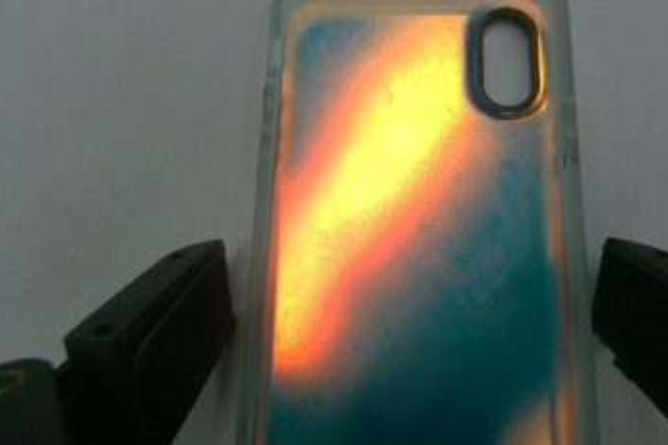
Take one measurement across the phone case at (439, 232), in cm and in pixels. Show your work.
Physical size ≈ 8.4 cm
Opposite edges: (254, 232), (583, 232)
Size in the image = 583 - 254 = 329 px
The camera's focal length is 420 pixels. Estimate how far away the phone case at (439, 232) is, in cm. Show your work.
Depth = focal length * physical size / size in the image = 420 * 8.4 / 329 = 10.7 cm
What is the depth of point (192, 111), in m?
0.113
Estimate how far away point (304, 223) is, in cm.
10.7
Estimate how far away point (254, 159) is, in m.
0.111
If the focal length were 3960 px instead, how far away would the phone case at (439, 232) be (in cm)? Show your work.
Depth = focal length * physical size / size in the image = 3960 * 8.4 / 329 = 101.1 cm
